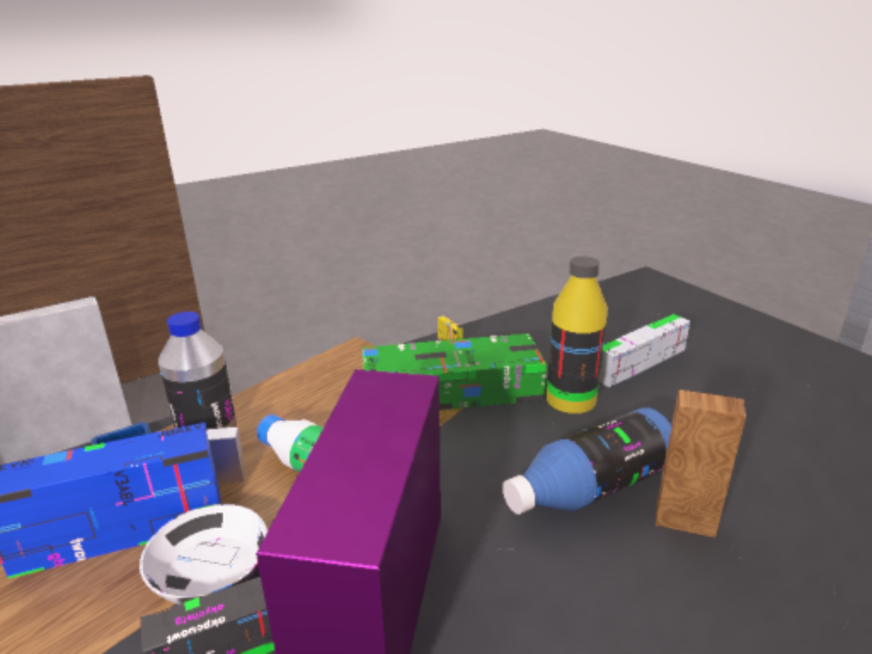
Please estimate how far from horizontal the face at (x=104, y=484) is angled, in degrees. 90
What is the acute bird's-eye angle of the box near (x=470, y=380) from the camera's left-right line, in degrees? 8
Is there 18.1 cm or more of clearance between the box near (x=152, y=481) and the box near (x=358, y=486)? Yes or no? No.
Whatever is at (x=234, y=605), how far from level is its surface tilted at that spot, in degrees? 0
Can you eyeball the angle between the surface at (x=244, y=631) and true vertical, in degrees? 0
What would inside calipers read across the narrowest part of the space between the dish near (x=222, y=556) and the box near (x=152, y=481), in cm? 0.5
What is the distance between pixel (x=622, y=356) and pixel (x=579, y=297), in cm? 13.3
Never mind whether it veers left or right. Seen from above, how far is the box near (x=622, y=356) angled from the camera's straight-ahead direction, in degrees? 54
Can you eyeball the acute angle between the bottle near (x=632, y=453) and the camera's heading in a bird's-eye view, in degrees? 61
